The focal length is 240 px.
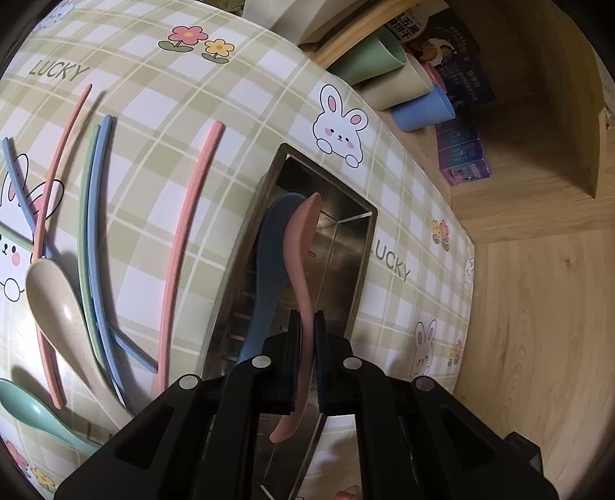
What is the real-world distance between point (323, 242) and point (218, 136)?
0.396 ft

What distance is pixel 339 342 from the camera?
0.318ft

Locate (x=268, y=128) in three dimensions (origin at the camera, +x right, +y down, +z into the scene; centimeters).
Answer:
(-3.2, -10.8, 17.9)

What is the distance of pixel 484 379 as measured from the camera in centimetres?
34.9

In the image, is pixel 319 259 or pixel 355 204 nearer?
pixel 355 204

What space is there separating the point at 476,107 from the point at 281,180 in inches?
23.84

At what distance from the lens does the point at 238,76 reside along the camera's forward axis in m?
0.16

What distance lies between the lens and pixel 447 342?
13.99 inches

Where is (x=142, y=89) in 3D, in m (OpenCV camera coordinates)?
(-0.127, -0.129, 0.115)

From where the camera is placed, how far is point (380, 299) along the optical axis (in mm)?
239

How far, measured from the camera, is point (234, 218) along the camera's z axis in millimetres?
159

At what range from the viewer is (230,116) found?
15.9 centimetres

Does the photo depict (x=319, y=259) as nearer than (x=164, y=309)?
No

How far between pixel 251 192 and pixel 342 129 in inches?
5.43

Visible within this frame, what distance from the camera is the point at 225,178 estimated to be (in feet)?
0.51

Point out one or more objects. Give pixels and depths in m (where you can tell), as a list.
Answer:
- pink spoon (296, 249): 0.126 m
- green spoon (35, 415)
- blue spoon (269, 250): 0.143 m
- metal holder (338, 246): 0.196 m
- beige spoon (58, 300)

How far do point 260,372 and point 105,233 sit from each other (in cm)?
12.5

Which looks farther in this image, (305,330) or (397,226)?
(397,226)
